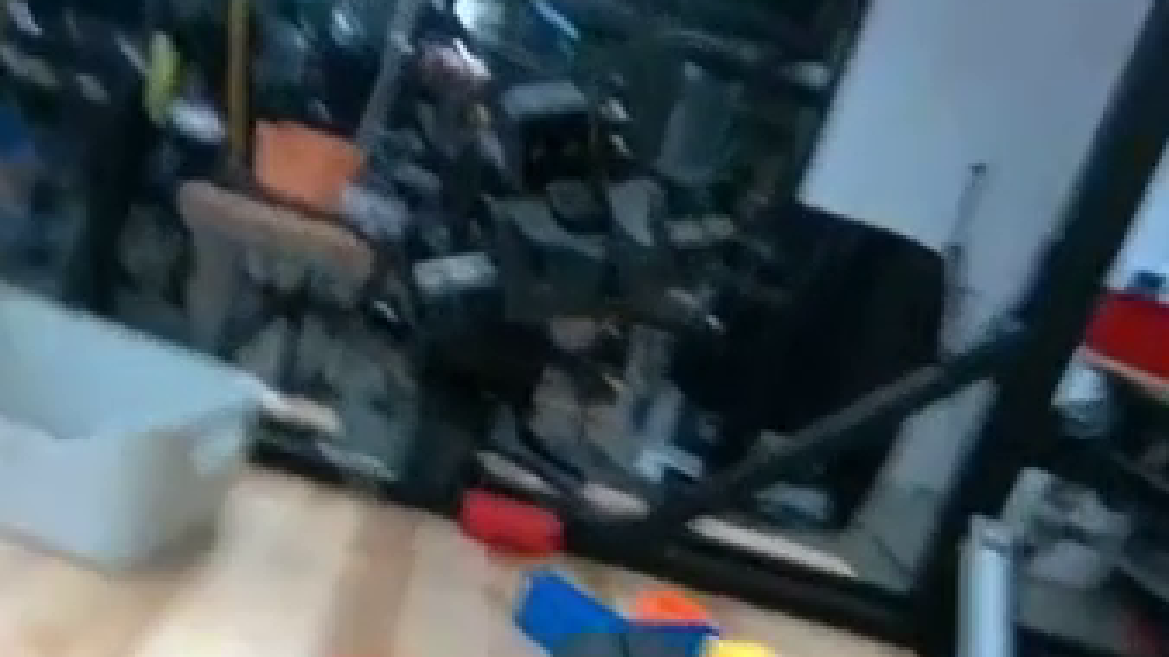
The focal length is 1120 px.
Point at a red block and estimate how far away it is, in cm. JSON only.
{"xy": [503, 520], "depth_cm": 72.2}
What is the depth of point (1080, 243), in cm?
74.1
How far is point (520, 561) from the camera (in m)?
0.695
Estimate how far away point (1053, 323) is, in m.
0.752
